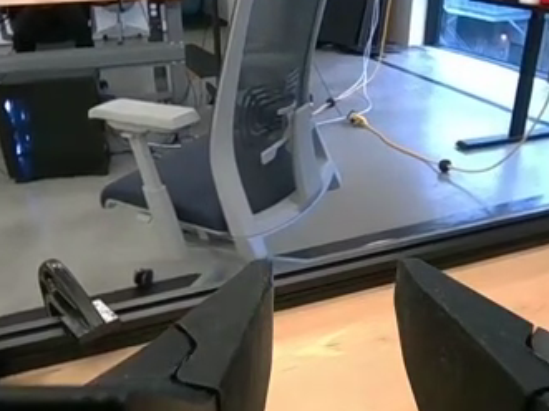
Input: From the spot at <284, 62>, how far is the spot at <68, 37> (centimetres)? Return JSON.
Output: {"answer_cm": 151.6}
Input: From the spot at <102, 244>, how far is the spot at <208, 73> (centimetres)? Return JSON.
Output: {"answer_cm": 100.3}
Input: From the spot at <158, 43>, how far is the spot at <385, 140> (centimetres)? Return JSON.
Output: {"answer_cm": 112.7}
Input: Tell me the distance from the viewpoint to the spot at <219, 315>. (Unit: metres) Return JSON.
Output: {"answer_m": 0.081}
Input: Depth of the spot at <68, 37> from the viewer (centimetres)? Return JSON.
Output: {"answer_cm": 231.4}
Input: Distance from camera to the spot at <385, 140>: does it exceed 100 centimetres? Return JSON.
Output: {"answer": true}
